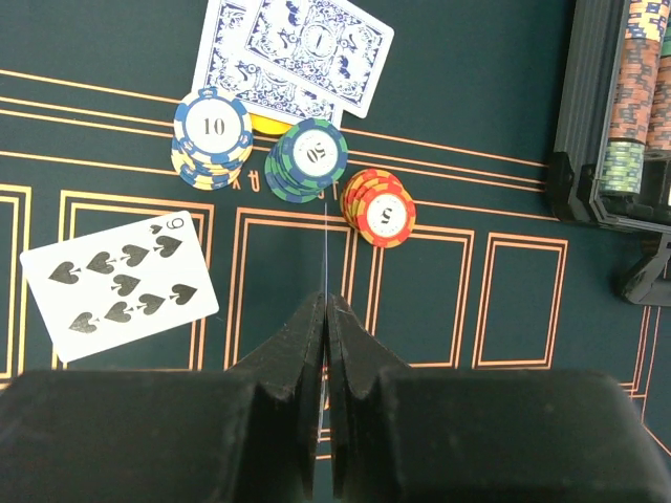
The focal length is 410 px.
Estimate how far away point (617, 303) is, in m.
0.357
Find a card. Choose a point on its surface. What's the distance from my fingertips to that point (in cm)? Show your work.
Where the fingertips would meet: at (325, 302), depth ≈ 14.9 cm
Card: at (115, 287), depth ≈ 22.8 cm
Ahead = object depth − fingertip depth = 22.8 − 14.9 = 7.9 cm
Right of the fingertips ≈ -11.8 cm
Down from the fingertips ≈ 0.2 cm
Total distance = √(ahead² + right² + down²) = √(7.9² + (-11.8)² + 0.2²) = 14.2 cm
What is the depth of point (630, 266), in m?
0.357
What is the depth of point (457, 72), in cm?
28.4
